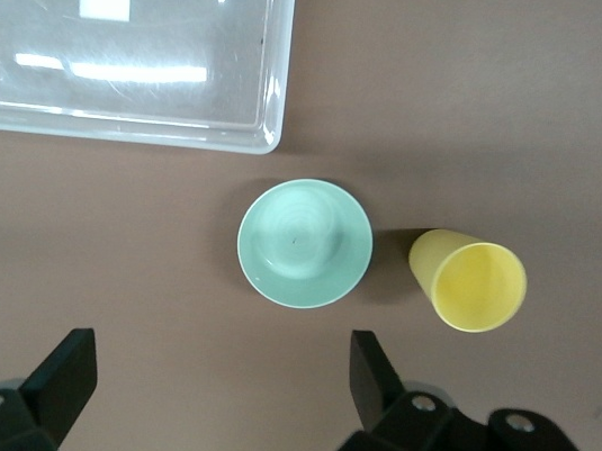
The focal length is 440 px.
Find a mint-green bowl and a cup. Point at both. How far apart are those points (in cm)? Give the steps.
Mint-green bowl: at (305, 242), depth ≈ 43.2 cm
Cup: at (473, 279), depth ≈ 41.0 cm
Gap across the image ≈ 15.9 cm
Depth gap = 43.2 - 41.0 = 2.2 cm
Distance = √(gap across the image² + depth gap²) = √(15.9² + 2.2²) = 16.1 cm
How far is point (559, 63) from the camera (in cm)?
39.9
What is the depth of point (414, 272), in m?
0.409
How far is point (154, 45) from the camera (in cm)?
39.8
